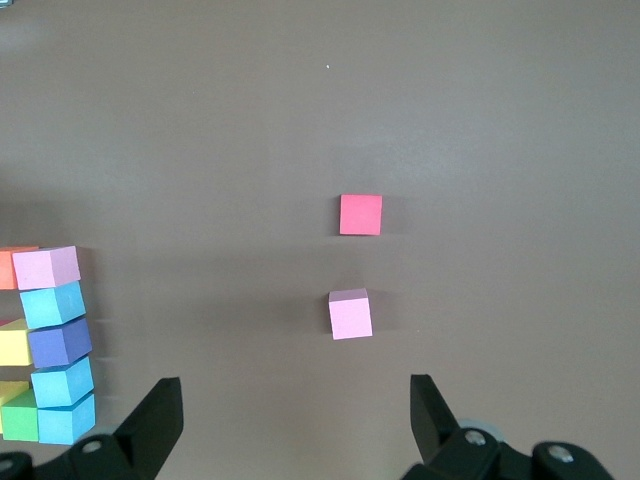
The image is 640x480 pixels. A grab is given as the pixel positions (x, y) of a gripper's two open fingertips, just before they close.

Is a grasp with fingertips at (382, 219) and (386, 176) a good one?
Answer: No

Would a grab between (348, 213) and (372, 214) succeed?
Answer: No

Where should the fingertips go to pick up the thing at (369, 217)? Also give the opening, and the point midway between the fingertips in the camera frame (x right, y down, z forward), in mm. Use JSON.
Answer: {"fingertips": [[334, 213], [386, 214]], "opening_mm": 79, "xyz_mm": [58, -43, 599]}

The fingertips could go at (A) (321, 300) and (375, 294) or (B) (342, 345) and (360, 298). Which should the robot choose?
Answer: A

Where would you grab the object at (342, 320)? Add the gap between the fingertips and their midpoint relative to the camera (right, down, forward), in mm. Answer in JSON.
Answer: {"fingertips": [[325, 314], [375, 309]], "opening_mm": 80, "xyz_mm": [45, 113, 619]}

